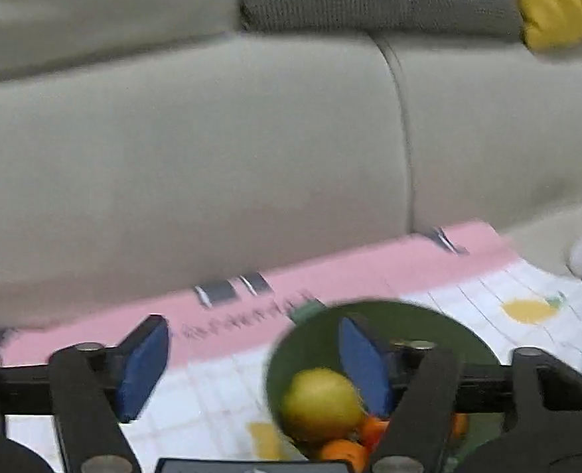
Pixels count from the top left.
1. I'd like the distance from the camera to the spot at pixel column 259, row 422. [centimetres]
41.7 centimetres
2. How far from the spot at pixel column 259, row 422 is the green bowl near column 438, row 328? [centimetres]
17.9 centimetres
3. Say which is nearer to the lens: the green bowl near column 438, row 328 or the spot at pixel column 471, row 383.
the spot at pixel column 471, row 383
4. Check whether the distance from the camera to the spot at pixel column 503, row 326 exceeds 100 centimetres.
no
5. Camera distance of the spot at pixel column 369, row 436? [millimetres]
370 millimetres
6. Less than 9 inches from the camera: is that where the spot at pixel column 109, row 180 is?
no
